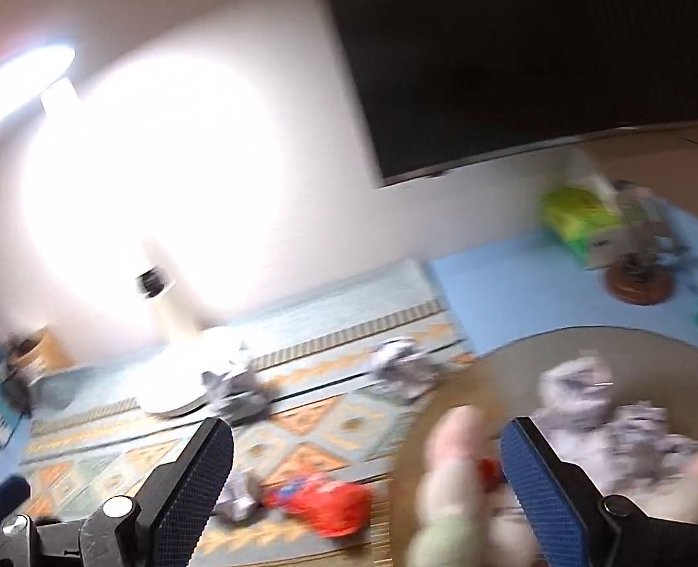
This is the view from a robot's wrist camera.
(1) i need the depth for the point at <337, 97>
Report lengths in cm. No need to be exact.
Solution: 45 cm
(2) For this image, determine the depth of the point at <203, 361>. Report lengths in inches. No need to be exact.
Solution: 19 in
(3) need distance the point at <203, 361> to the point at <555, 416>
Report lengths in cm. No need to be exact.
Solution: 42 cm
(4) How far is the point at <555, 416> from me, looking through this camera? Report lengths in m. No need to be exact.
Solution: 0.23 m
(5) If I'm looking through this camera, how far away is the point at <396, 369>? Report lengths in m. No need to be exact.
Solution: 0.35 m
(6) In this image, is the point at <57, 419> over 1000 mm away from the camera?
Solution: No
